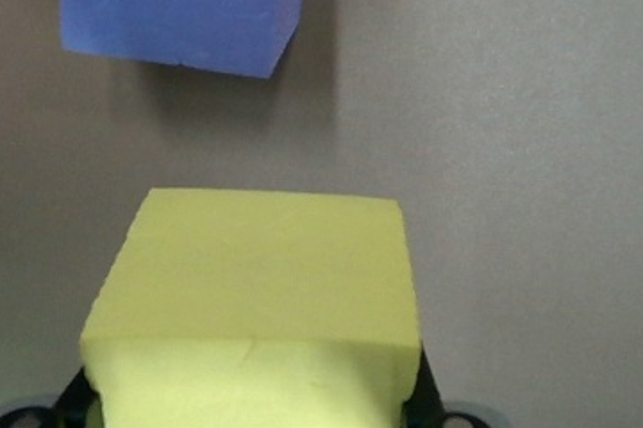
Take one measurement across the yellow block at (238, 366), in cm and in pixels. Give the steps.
Physical size ~ 5.9 cm
Edge pixels: (86, 366), (417, 366)
Size in the image = 417 - 86 = 331 px
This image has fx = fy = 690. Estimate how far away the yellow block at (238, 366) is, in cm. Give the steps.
Depth = focal length * physical size / size in the image = 690 * 5.9 / 331 = 12.3 cm
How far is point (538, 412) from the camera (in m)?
0.31
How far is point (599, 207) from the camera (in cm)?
26.4
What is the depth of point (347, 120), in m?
0.26
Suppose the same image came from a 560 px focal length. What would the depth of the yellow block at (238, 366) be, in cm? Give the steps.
Depth = focal length * physical size / size in the image = 560 * 5.9 / 331 = 10.0 cm
